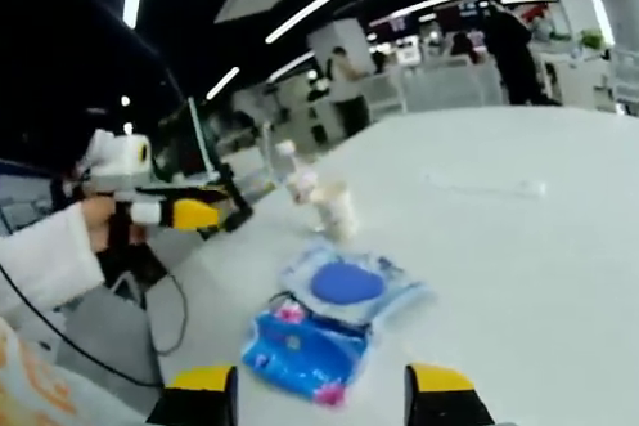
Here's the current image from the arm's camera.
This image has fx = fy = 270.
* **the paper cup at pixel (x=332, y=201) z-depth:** 41.7 cm
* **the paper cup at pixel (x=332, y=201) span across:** 5.4 cm
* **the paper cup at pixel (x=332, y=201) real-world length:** 10.2 cm
